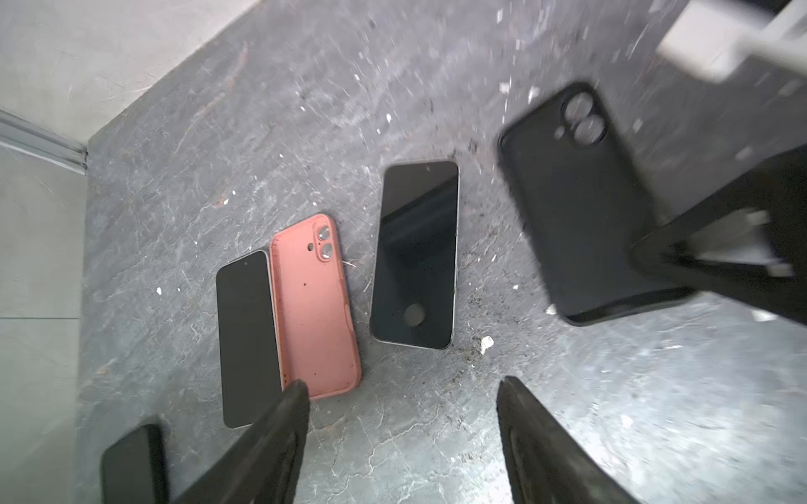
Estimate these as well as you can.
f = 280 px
How long is the phone at its longest point?
Answer: 15.1 cm
How wide is the phone, so I know how far to open the claw?
Answer: 7.0 cm
Between the pink case and the bench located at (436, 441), which is at greater depth?
Answer: The pink case
What's the camera's distance to the phone?
Answer: 24.2 cm
Measure the bench to the phone located at (415, 257), straight line.
Answer: 13.0 cm
